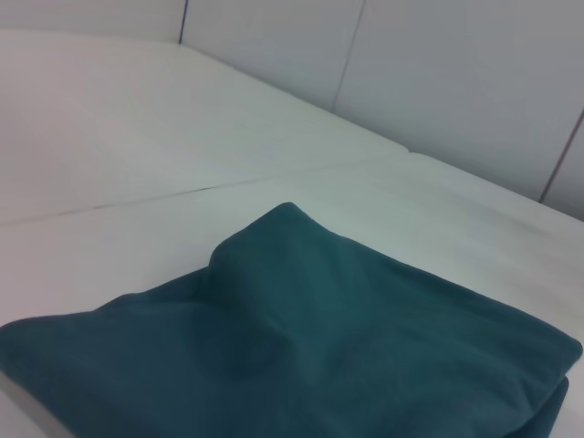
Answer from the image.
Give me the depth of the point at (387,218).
Approx. 59.7 centimetres
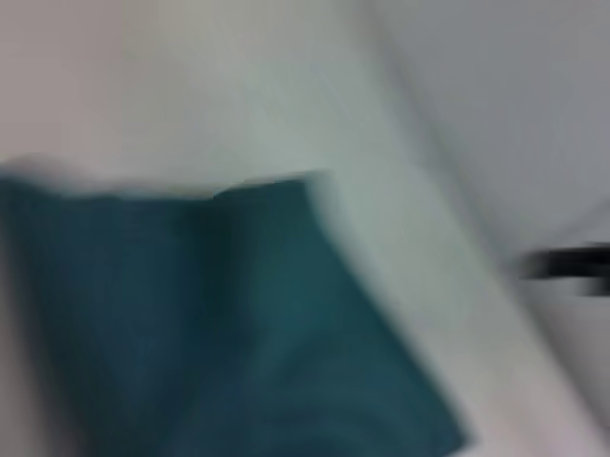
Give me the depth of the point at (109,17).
Approx. 52.3 centimetres
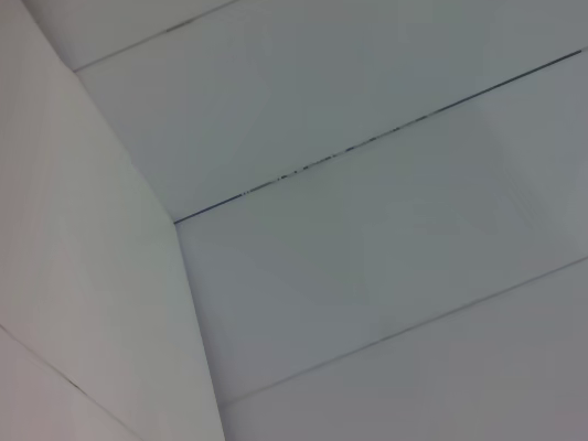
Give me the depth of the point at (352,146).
Approx. 129.0 centimetres
